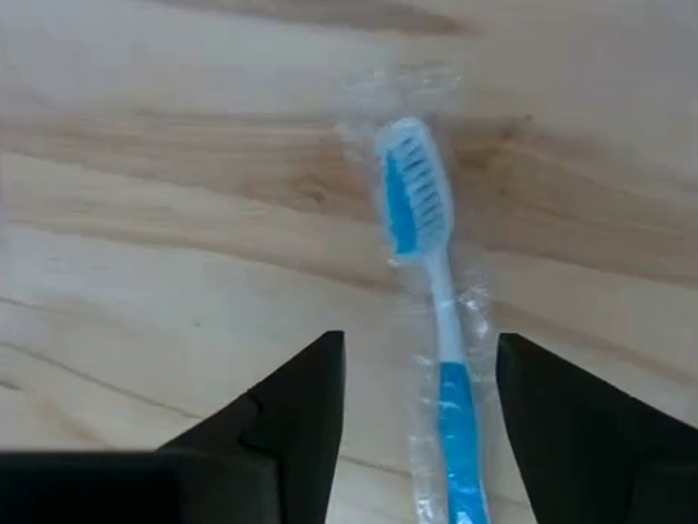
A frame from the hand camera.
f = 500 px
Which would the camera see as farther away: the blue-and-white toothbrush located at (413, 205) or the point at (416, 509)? The point at (416, 509).
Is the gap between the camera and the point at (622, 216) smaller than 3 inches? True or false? False.
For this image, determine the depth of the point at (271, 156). About 5.3 inches.
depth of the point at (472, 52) About 4.5 inches.
